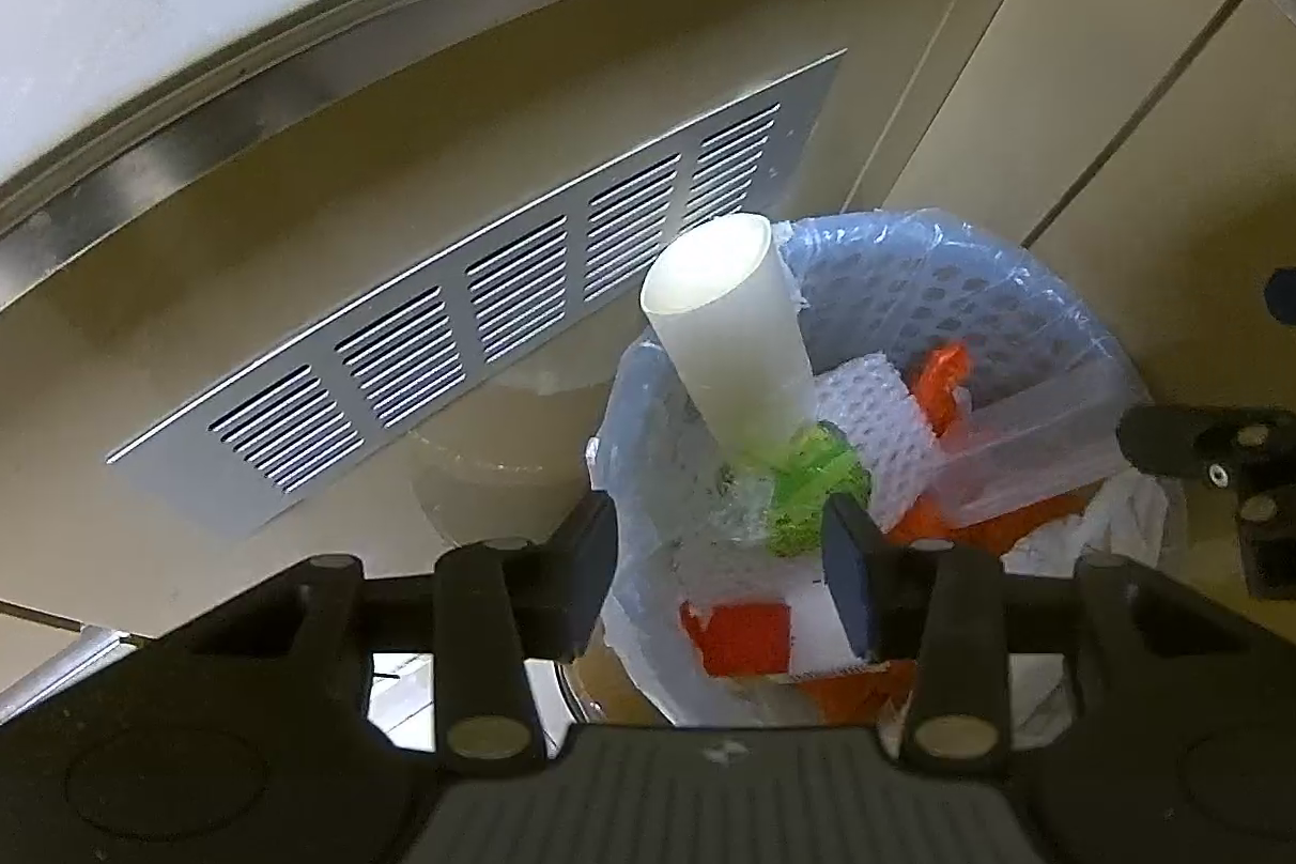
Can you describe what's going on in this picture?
A black two-fingered gripper is held over a lined waste bin containing colourful wrappers, white scraps and something bright green. A white tube sticks up out of the bin. Behind it is a beige panel with a slatted metal vent.
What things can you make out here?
I can see a black gripper, a perforated bin with a plastic liner, a white tube, red, orange and green rubbish, a slatted metal vent and beige panels.
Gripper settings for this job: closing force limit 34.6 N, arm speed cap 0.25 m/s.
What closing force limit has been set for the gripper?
The closing force limit is set to 34.6 N.
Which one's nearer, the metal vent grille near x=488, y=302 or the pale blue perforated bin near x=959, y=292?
metal vent grille
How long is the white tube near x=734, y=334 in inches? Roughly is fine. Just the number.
4
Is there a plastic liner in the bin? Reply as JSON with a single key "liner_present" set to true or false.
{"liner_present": true}
